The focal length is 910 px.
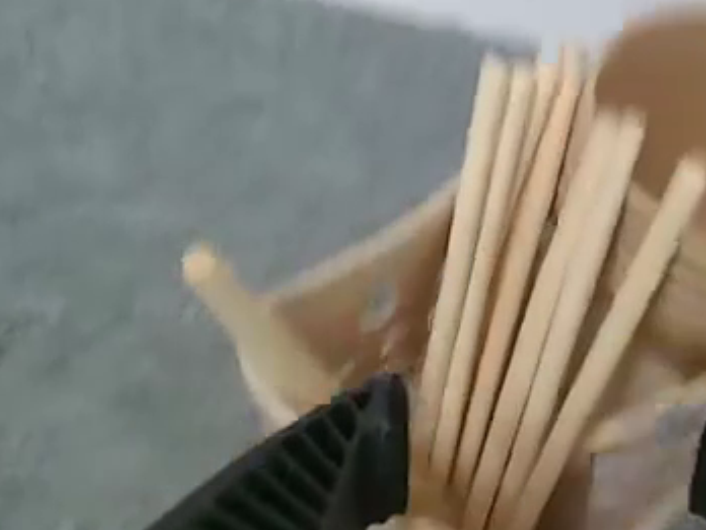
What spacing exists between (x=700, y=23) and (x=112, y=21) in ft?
1.023

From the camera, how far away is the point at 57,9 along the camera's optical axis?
440mm

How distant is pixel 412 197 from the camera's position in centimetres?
39.0

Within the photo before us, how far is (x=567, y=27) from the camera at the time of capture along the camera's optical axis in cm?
44.9

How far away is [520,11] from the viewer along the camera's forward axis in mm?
449

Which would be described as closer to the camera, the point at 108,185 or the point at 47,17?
the point at 108,185

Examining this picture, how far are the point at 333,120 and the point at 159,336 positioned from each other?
0.130 meters

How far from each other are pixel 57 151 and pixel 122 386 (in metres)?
0.113

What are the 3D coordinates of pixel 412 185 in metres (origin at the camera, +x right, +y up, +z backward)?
(0.026, 0.034, -0.394)

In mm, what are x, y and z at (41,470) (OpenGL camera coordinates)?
(-97, -64, -309)

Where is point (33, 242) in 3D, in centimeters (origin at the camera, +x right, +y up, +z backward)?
(-11.7, 0.9, -36.1)

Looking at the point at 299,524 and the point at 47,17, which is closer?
the point at 299,524

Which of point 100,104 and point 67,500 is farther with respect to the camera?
point 100,104

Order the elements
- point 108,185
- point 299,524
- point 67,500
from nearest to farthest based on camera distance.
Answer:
point 299,524 → point 67,500 → point 108,185

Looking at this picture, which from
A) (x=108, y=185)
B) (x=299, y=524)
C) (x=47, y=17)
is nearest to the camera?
(x=299, y=524)

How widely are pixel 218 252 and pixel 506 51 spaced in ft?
0.619

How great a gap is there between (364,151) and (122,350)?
13.4cm

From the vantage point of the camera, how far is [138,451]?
31.5 centimetres

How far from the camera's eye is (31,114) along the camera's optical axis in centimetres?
39.9

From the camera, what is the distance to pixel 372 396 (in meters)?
0.123

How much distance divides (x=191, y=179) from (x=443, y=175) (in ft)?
0.346

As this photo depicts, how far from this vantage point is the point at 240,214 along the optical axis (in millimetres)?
377

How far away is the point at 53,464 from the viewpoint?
31.1 cm
